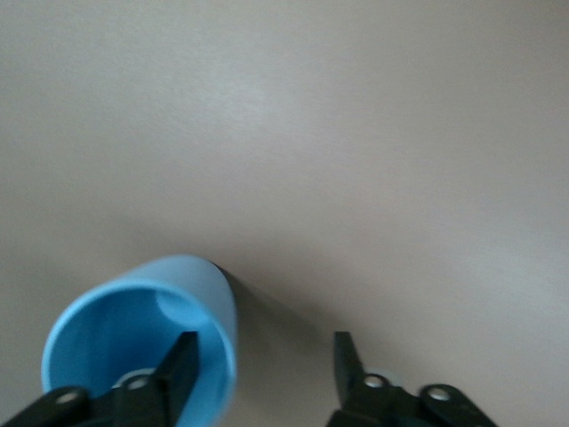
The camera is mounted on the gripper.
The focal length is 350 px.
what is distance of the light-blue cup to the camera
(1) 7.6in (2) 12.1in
1
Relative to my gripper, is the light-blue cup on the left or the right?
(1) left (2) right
1
